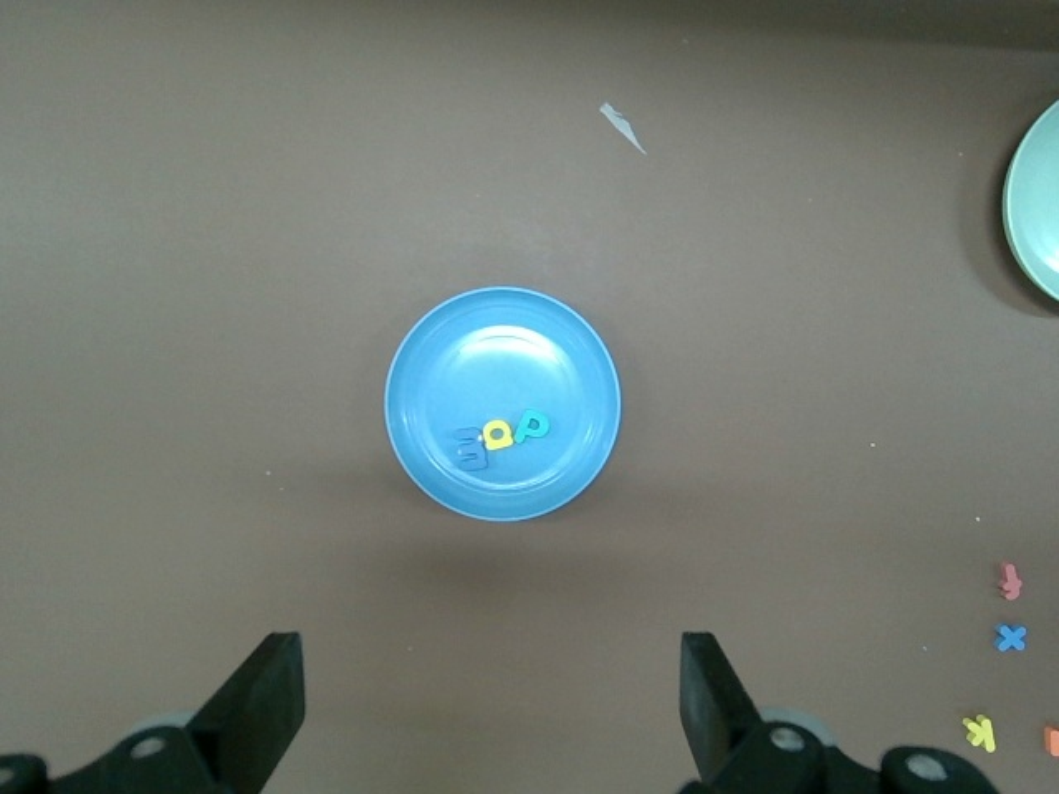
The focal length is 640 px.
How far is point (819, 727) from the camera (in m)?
0.593
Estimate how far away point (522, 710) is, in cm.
58.7
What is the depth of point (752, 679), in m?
0.588
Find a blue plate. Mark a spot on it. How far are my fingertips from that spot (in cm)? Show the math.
Where the fingertips would meet: at (494, 646), depth: about 16.4 cm
Blue plate: at (502, 384), depth: about 55.6 cm
Forward = object depth - fingertip depth = 55.6 - 16.4 = 39.2 cm
Right of the fingertips: about -1.8 cm
Down from the fingertips: about -7.9 cm
Total distance = sqrt(forward^2 + right^2 + down^2) = sqrt(39.2^2 + (-1.8)^2 + (-7.9)^2) = 40.0 cm
